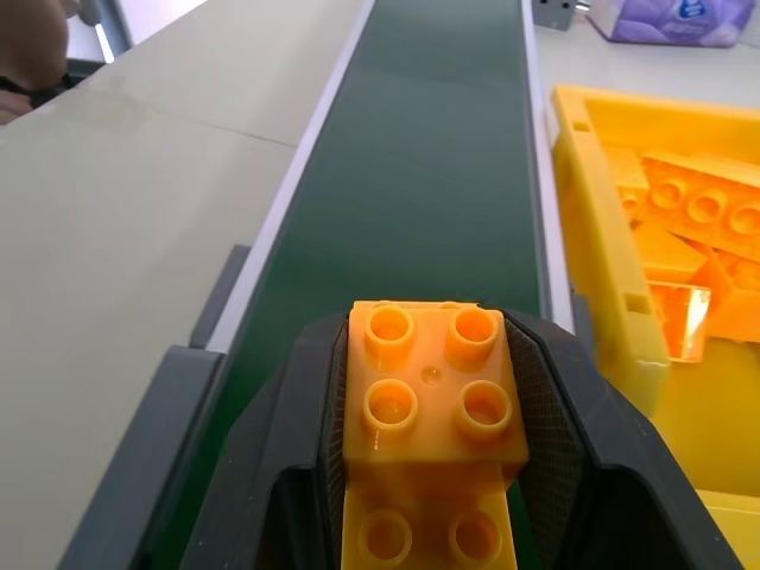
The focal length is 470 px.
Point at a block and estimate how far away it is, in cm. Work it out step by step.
Position in the image: (703, 198)
Edges: (694, 240), (711, 159)
Apparent size = √((711 - 694)² + (240 - 159)²) = 83 px
Actual size ≈ 3.5 cm
Depth = focal length · actual size / apparent size = 470 · 3.5 / 83 = 19.8 cm
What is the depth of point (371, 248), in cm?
14.3
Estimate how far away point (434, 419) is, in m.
0.08
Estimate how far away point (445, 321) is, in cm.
9.2
